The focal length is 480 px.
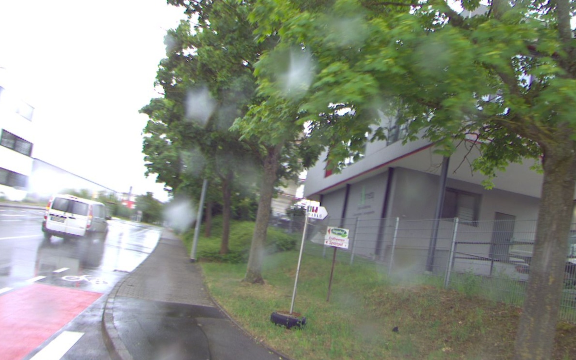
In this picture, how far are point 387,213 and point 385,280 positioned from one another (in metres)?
7.30

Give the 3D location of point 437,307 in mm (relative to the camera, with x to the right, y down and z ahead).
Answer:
(2790, 2278, 8731)

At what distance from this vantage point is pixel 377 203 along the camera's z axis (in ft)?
65.2

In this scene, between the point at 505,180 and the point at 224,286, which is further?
the point at 505,180

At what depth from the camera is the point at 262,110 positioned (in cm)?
678

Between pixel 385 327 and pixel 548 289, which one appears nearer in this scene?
pixel 548 289

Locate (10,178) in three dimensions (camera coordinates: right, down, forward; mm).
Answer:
(-29975, -132, 51275)

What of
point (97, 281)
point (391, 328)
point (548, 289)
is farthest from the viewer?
point (97, 281)

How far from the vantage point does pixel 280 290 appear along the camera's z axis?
11342 millimetres

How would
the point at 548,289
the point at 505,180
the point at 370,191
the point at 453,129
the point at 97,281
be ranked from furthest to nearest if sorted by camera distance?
1. the point at 370,191
2. the point at 505,180
3. the point at 97,281
4. the point at 548,289
5. the point at 453,129

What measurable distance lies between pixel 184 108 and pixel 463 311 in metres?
8.68

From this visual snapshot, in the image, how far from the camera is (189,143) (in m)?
12.7

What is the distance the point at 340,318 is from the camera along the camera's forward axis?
8957 millimetres

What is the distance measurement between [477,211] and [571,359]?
13663 millimetres

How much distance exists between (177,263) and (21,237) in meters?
5.81

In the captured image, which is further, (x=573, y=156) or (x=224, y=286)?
(x=224, y=286)

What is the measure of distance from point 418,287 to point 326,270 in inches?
132

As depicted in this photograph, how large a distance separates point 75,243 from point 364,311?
38.5 ft

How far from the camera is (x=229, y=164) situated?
13707mm

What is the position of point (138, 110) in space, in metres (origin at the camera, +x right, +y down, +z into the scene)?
(-5.65, -2.51, 18.30)

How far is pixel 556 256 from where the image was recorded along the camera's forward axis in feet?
16.8

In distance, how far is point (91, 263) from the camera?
13.9 meters

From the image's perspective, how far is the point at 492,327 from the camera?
24.4ft
